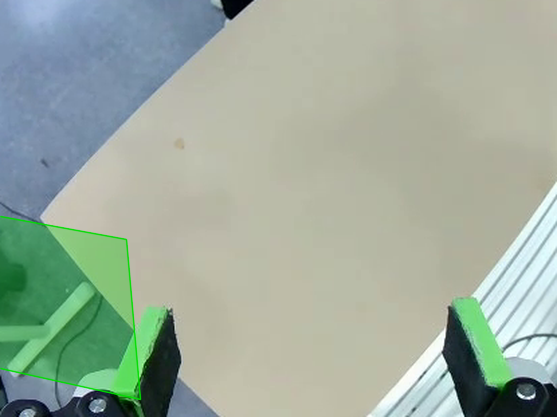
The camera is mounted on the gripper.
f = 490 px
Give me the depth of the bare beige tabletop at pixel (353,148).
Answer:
29.2 inches.
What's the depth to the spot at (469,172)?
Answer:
28.2 inches.
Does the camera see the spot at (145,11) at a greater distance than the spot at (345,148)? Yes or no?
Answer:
Yes.
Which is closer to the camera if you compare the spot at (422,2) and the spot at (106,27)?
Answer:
The spot at (422,2).
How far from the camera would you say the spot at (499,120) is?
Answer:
28.7 inches.
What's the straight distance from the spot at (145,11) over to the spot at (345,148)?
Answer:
58.9 inches.
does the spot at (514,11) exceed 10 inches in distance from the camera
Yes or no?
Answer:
Yes.
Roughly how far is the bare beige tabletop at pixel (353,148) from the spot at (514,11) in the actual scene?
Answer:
16.2 inches.
